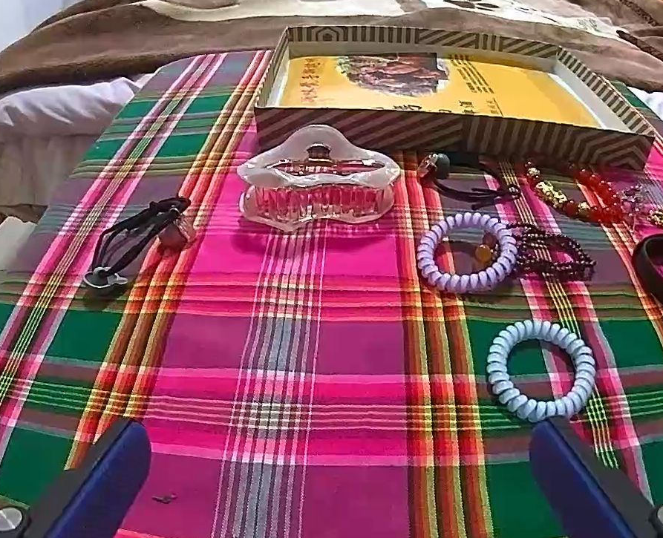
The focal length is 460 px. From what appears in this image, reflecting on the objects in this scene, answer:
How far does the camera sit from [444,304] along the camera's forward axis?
22.1 cm

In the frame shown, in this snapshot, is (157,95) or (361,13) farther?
(361,13)

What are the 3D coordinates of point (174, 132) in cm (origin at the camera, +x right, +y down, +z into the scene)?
(-13.2, -11.6, 35.8)

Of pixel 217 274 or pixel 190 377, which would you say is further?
pixel 217 274

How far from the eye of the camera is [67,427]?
17.1 cm

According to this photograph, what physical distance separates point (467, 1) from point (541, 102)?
2.534 feet

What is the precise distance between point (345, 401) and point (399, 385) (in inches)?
0.96

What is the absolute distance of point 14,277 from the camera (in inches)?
9.37

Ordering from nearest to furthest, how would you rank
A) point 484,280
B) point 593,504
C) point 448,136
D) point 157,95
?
point 593,504, point 484,280, point 448,136, point 157,95

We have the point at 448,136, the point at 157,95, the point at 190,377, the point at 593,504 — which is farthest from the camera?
the point at 157,95

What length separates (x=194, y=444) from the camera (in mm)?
169

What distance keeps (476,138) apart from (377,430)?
230mm

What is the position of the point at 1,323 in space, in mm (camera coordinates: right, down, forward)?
(-191, 29, 212)

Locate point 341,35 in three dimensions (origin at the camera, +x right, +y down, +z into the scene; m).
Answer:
(0.009, -0.264, 0.470)

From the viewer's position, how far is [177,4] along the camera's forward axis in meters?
0.716

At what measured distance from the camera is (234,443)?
17.0 centimetres

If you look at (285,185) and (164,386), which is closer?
(164,386)

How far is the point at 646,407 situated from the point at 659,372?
26 millimetres

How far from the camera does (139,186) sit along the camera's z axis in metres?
0.303

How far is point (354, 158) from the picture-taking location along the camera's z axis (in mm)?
268

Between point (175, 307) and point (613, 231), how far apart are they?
275 mm

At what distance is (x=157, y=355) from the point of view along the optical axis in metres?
0.201

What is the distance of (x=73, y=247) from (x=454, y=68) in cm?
40.6
